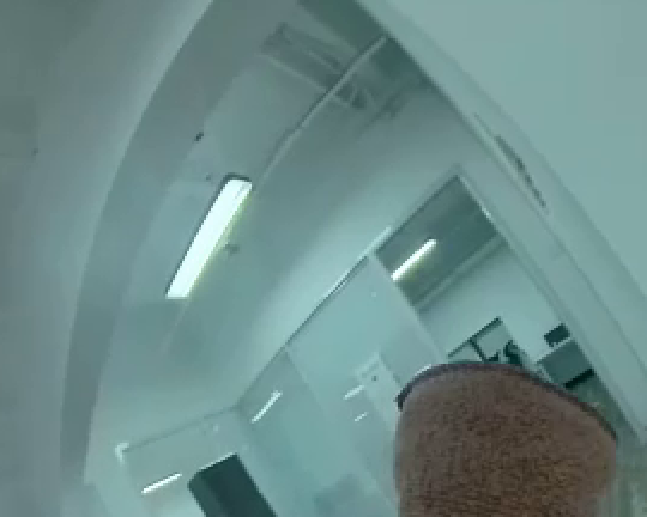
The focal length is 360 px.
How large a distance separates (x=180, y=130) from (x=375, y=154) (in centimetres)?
197.8

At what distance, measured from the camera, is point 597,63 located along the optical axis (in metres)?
0.41

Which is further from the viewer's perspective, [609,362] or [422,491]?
[609,362]

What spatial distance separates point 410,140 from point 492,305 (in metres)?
3.68

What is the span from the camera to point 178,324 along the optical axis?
4.29m

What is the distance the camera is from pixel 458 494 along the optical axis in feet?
0.21

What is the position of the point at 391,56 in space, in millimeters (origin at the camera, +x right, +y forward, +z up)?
(418, 2835, 1576)

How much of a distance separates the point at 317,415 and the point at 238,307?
1.41 m

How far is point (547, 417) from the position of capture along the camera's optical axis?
0.07 m

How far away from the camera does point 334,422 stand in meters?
3.20

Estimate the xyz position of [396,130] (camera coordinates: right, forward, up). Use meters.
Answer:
(0.510, 2.893, 1.004)

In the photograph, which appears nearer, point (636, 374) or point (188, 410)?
point (636, 374)

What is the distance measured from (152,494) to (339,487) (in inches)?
73.99

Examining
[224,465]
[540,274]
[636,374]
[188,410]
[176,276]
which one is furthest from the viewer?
[188,410]

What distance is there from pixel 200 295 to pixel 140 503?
7.065 feet

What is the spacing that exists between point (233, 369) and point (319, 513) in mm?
1858

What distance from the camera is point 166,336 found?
12.902ft

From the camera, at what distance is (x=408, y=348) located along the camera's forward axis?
271.7 centimetres

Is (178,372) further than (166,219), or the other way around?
(178,372)

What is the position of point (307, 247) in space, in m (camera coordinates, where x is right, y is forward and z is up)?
(-0.136, 3.391, 0.094)

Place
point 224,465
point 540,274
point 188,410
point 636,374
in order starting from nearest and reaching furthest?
point 224,465 → point 636,374 → point 540,274 → point 188,410

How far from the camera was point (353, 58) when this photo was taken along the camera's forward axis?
8.631ft

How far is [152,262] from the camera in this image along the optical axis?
3.42m
